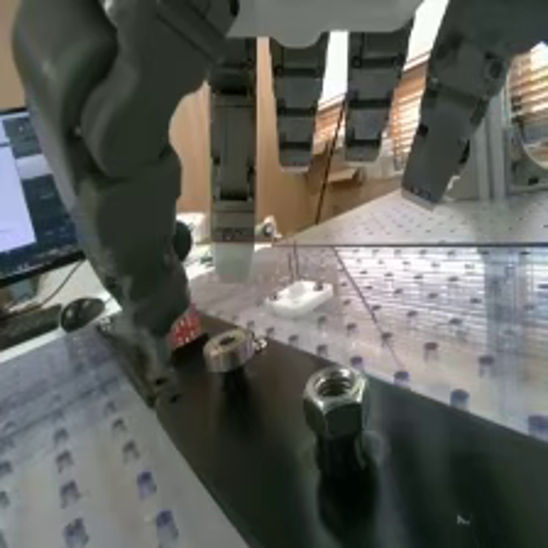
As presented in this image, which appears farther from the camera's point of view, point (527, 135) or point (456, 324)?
point (527, 135)

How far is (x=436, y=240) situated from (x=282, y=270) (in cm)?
14.9

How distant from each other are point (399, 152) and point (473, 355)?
113.37 inches

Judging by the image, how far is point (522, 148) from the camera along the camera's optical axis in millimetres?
391

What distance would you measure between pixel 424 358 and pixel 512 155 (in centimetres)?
34.5

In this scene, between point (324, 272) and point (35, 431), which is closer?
point (35, 431)

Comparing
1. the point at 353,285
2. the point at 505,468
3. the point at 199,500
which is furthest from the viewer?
the point at 353,285

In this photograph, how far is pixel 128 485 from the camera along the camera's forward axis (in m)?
0.129

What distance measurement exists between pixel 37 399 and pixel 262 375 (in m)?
0.166

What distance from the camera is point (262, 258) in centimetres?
43.6

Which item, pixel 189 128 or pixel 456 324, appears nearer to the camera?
pixel 456 324

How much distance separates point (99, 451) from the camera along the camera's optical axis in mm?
153

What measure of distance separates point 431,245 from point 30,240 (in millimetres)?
921

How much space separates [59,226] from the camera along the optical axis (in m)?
0.858

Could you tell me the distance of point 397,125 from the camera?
8.938 feet

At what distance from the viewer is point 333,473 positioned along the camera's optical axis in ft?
0.326

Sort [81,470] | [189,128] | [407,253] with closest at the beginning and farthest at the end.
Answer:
[81,470] → [407,253] → [189,128]

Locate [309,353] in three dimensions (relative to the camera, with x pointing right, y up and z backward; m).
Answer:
(0.016, -0.030, -0.168)

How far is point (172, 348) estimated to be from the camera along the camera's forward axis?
0.667 ft

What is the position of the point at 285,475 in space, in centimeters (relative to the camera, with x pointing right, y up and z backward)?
(0.2, -4.8, -10.4)

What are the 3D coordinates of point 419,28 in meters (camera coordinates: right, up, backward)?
(1.042, 1.353, -2.434)

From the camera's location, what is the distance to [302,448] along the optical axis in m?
0.112

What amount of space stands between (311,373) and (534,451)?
0.269 feet
